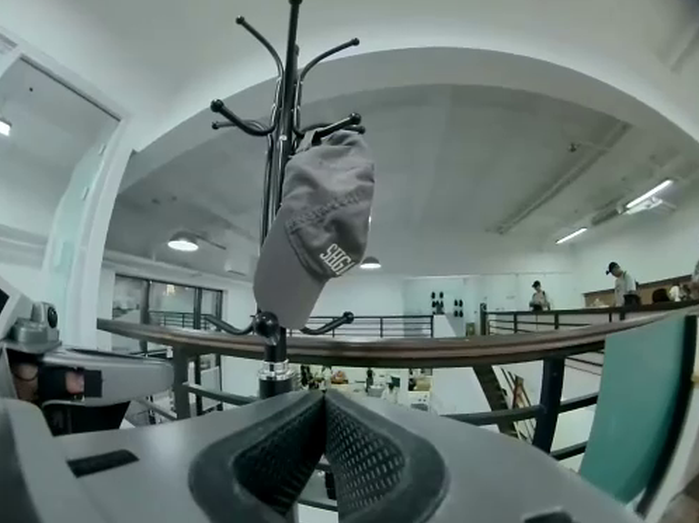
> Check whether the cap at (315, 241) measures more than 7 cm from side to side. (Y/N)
Y
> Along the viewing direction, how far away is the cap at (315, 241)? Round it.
The depth is 24 cm.
